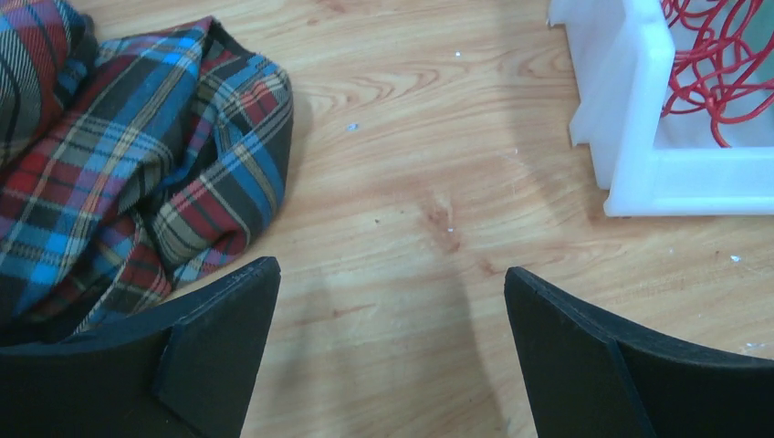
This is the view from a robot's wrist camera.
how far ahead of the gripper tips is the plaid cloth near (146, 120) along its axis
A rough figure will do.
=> Counting only the direction the gripper points, the plaid cloth is ahead of the jaw tips by 64 mm.
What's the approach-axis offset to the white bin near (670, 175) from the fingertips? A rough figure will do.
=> The approach-axis offset between the TCP and the white bin is 38 mm.
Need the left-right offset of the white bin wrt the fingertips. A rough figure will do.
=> Measured left/right from the fingertips, the white bin sits 113 mm to the right.
